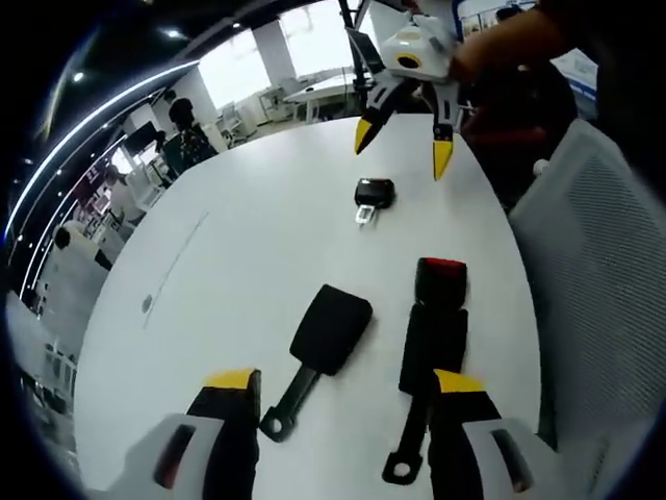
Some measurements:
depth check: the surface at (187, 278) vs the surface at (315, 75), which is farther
surface at (315, 75)
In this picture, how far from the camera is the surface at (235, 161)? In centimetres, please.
58.8
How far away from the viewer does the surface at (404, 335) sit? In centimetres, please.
18.5
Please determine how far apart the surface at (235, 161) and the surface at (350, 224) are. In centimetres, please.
54.0
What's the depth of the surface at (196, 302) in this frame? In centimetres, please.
26.3
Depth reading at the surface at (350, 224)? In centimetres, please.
28.3
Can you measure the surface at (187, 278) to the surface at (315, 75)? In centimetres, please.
388.0
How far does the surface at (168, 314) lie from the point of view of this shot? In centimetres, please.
26.4
